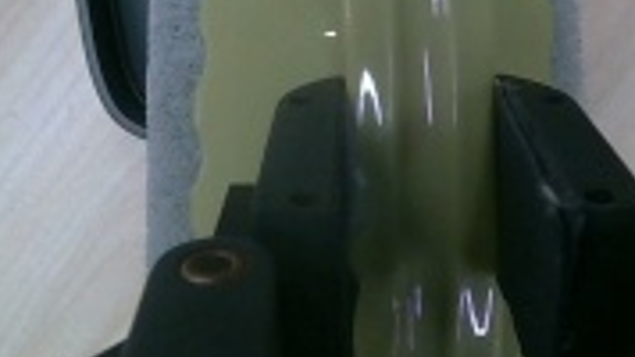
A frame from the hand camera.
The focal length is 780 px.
Tell me how far into the scene pixel column 176, row 344 sits, measured from the camera. Report lengths in m.

0.064 m

Pixel column 476, row 119 is how far from the camera (m)?

0.102 m

Would you say pixel column 536, row 330 lies more than 0.06 m from where the camera is?

Yes

Does pixel column 337, row 119 or pixel column 133, row 262 sit farther from the camera?

Pixel column 133, row 262

Please tell me whether pixel column 126, row 194 or pixel column 301, row 155 is farther from the camera.

Pixel column 126, row 194

Find the distance between pixel column 176, row 344 and pixel column 133, row 262. Report lengths in m.

0.198 m

Distance between pixel column 301, row 155 and pixel column 476, row 119 please
Report lengths in m.

0.028 m

